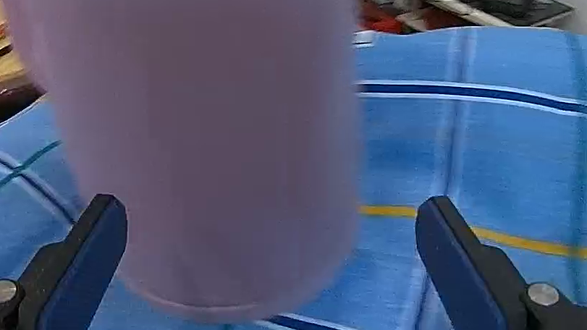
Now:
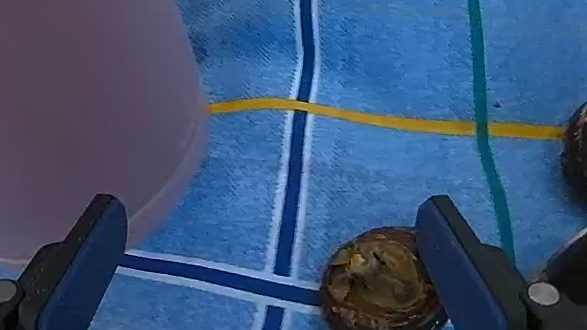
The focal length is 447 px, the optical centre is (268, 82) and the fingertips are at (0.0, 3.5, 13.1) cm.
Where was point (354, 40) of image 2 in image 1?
[485, 168]
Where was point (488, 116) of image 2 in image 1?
[580, 241]
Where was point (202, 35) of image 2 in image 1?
[362, 145]
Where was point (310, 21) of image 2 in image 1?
[452, 148]
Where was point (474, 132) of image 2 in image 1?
[568, 253]
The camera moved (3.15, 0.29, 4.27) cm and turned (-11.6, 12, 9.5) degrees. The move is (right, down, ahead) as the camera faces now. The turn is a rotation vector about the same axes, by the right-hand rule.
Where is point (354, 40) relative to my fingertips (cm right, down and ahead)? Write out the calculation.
Match in image 1: (485, 168)
Lens distortion: too large to triangulate
Depth ≈ 18.5 cm
Right of the camera = (x - centre x) · depth / focal length = (354 - 268) · 18.5 / 447 = 3.6 cm
Down from the camera = (y - centre y) · depth / focal length = (40 - 82) · 18.5 / 447 = -1.7 cm
Offset = (right, down, depth) - fingertips = (3.6, -1.7, 18.5) - (0.0, 3.5, 13.1) = (3.6, -5.2, 5.4) cm
Between the fingers? no
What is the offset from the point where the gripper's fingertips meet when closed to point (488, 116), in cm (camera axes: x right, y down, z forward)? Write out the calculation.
Match in image 1: (580, 241)
Lens distortion: too large to triangulate
Depth ≈ 16.1 cm
Right of the camera ≈ 8.7 cm
Down from the camera ≈ 1.3 cm
Offset = (right, down, depth) - fingertips = (8.7, 1.3, 16.1) - (0.0, 3.5, 13.1) = (8.7, -2.2, 3.0) cm
Between the fingers? no
